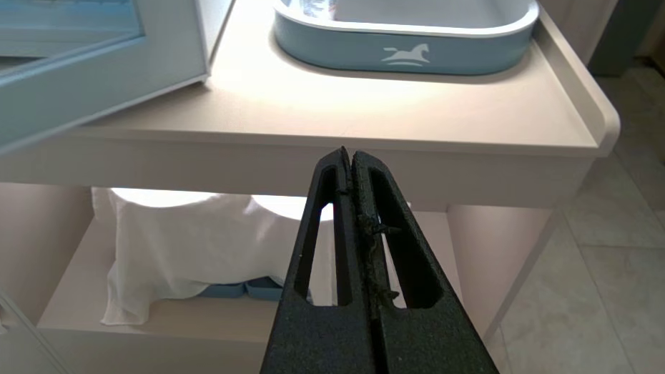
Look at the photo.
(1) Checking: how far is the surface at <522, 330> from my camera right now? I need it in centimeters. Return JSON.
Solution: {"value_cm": 132}
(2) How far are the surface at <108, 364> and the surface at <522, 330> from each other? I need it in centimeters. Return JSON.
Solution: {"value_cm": 108}
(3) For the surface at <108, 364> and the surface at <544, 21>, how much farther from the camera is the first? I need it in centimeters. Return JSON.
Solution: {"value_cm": 33}
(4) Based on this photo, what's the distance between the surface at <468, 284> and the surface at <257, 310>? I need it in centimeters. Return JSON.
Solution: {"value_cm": 40}
